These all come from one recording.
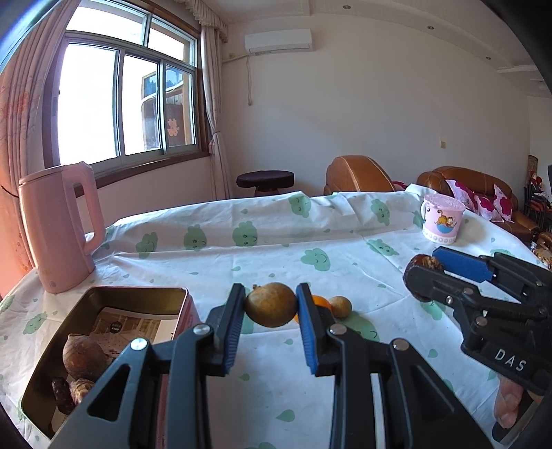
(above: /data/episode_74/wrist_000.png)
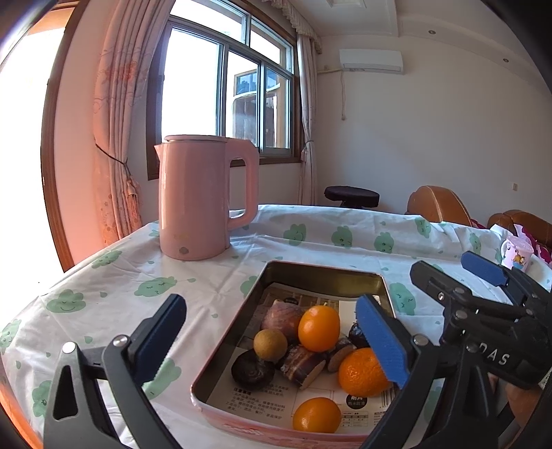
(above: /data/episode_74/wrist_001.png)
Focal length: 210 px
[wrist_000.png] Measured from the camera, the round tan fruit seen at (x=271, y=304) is 10 cm away.
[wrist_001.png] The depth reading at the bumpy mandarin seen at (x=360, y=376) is 12 cm.
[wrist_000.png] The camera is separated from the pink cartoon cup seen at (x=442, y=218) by 31 cm.
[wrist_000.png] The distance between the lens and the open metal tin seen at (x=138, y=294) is 20 cm.
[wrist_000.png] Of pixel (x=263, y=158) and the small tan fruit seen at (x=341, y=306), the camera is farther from pixel (x=263, y=158).
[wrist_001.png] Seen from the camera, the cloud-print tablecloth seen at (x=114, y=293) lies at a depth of 23 cm.
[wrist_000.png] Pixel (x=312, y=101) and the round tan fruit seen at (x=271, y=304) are 254 cm apart.
